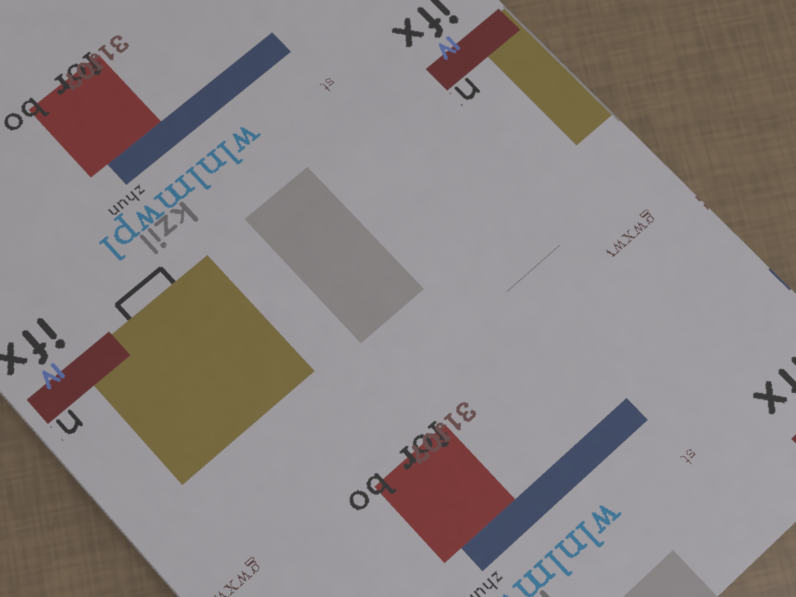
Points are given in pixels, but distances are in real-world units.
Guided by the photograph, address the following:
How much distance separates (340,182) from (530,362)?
7.0cm

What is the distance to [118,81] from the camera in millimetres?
502

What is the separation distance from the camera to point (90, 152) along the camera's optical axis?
1.628 ft

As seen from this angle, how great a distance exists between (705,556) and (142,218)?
0.554 ft

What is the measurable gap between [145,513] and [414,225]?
102mm

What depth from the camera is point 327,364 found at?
1.574 ft

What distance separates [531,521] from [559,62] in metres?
0.126

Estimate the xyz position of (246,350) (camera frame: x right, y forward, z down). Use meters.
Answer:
(-0.039, 0.481, 0.013)

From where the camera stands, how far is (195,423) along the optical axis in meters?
0.475

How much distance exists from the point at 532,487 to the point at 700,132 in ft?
0.377

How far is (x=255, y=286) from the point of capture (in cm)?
48.6

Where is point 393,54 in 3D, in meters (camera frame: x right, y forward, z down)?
(-0.001, 0.507, -0.066)

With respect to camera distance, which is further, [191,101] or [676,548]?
[191,101]

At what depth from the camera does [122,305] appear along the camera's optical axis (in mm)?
484

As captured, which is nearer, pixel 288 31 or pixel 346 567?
pixel 346 567

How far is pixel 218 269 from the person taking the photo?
487 millimetres

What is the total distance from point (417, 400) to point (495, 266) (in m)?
0.042

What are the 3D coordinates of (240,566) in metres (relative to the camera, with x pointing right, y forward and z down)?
(-0.039, 0.464, 0.066)

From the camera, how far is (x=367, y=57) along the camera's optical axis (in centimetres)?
50.6

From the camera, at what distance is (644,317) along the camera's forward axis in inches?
19.11
